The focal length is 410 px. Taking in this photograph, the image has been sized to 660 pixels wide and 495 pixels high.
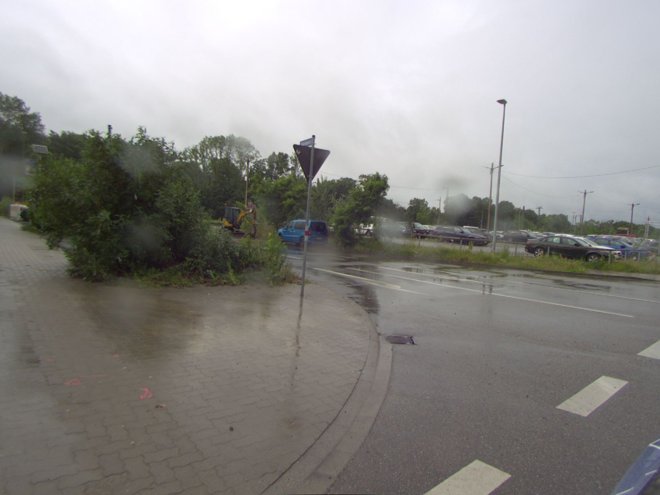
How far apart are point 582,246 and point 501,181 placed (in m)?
5.33

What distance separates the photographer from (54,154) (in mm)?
8394

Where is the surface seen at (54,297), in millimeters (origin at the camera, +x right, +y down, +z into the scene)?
(-4284, 745, 6425)

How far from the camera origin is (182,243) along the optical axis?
9.80 meters

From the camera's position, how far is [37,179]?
8.44 m

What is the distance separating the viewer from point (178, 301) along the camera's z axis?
6.98m

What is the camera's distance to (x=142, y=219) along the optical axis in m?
8.35

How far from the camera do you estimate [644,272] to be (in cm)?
1989

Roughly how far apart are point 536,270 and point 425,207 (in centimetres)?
5415

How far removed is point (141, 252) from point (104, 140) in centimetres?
236

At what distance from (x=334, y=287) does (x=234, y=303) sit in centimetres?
360

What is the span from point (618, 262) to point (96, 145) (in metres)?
24.0

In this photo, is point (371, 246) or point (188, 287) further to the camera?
point (371, 246)

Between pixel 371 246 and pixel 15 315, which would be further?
pixel 371 246

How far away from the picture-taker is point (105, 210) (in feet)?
25.1

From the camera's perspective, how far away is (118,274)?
339 inches

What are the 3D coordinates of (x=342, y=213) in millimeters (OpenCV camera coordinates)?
(839, -2225, 27335)

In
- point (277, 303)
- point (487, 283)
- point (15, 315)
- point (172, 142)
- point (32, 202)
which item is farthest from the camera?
point (487, 283)

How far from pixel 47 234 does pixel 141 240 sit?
71.0 inches

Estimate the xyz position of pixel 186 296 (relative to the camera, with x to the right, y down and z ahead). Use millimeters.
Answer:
(-2585, 853, 7421)

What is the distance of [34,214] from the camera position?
8266 millimetres

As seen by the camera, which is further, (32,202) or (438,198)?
(438,198)

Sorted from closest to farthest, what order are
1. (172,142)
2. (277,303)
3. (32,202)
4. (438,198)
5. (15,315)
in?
1. (15,315)
2. (277,303)
3. (32,202)
4. (172,142)
5. (438,198)
